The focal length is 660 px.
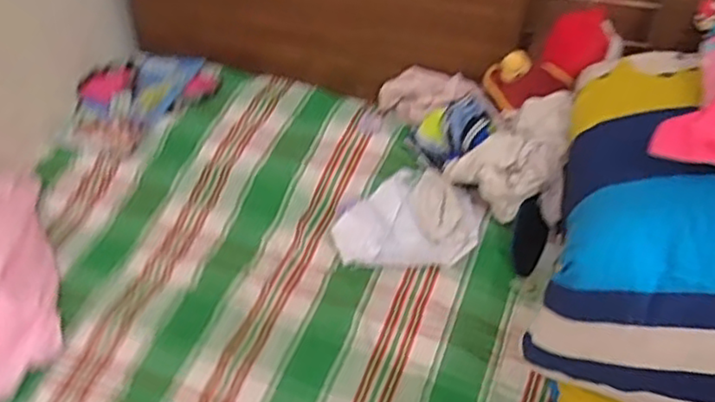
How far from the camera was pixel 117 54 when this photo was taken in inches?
52.37

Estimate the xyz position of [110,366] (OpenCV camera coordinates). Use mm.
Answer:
(-346, 234, 950)

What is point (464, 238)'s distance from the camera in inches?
39.23

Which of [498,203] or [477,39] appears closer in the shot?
[498,203]

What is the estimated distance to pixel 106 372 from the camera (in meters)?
0.946

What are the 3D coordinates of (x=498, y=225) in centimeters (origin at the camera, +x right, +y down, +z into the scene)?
(21.5, 3.8, 99.1)

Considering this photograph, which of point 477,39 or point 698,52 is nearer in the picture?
point 698,52

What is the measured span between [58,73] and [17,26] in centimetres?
12.0

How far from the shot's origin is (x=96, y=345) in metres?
0.978

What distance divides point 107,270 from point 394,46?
0.600m

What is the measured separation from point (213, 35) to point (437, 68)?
1.430 feet

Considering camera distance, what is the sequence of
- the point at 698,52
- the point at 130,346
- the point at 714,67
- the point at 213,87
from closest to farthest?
1. the point at 714,67
2. the point at 698,52
3. the point at 130,346
4. the point at 213,87

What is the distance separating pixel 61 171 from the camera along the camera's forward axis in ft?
3.944

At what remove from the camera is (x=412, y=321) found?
92.5 cm

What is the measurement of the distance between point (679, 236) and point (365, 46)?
685 millimetres

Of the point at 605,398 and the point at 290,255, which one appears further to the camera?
the point at 290,255

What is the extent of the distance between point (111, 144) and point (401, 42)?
0.554 meters

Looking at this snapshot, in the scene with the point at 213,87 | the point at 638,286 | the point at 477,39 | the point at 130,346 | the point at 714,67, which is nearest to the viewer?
the point at 638,286

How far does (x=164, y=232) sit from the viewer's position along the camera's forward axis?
109.4 centimetres

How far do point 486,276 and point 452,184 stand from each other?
15.3cm

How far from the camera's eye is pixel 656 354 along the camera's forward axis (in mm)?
640

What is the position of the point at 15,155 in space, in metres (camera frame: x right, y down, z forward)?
(-0.593, -0.078, 1.200)

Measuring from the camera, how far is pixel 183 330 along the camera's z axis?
966mm
